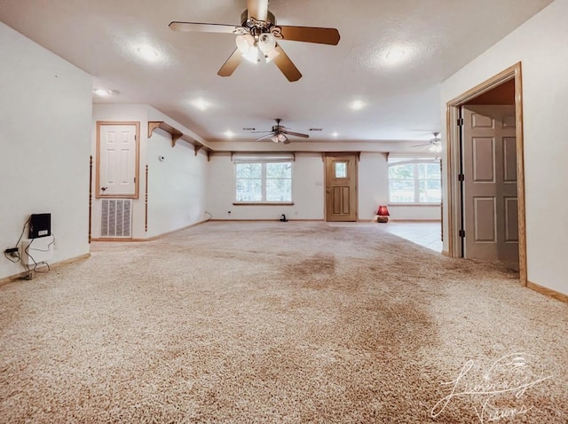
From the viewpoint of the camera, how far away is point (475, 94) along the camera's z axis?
266 centimetres

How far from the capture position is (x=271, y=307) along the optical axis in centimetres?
156

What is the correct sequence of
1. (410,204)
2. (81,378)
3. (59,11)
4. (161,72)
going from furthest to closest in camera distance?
(410,204)
(161,72)
(59,11)
(81,378)

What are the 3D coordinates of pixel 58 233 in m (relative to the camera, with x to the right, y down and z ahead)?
(-2.53, 0.24, 2.67)

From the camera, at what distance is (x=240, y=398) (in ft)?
2.74

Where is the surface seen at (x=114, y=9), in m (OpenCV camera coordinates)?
(-1.41, -1.69, 1.98)

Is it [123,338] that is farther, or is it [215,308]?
[215,308]

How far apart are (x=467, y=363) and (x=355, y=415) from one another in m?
0.61

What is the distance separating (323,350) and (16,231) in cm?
297

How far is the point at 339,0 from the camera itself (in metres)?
1.88

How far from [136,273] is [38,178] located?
143cm

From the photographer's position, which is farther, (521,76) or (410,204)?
(410,204)

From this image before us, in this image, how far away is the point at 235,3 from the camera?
1918mm

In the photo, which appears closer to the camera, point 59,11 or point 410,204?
point 59,11

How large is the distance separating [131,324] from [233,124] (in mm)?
4943

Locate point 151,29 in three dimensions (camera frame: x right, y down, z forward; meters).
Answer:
(-1.25, -1.71, 2.23)

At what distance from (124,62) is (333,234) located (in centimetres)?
418

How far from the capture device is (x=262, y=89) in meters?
3.60

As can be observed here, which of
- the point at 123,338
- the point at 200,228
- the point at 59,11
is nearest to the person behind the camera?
the point at 123,338

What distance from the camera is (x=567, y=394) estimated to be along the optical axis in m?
0.86

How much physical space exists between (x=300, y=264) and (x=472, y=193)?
91.3 inches

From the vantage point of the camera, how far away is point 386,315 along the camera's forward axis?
145 cm

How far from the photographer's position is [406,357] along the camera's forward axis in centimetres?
106
